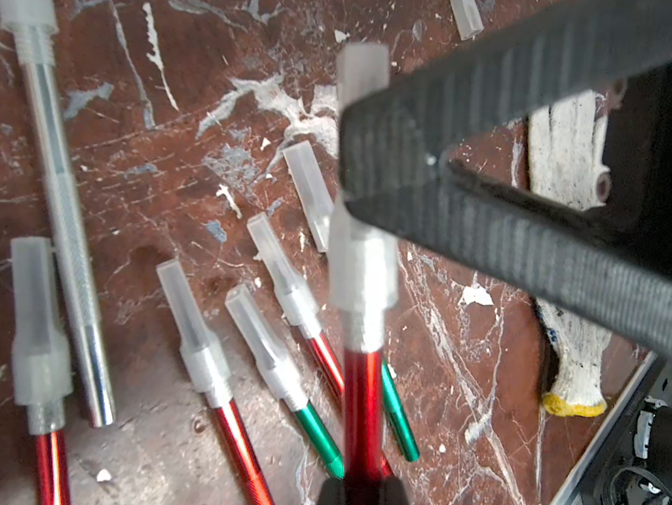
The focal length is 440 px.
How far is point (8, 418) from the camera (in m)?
0.118
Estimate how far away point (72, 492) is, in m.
0.126
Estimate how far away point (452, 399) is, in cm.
23.2
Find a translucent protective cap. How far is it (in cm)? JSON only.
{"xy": [274, 362], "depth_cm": 15.7}
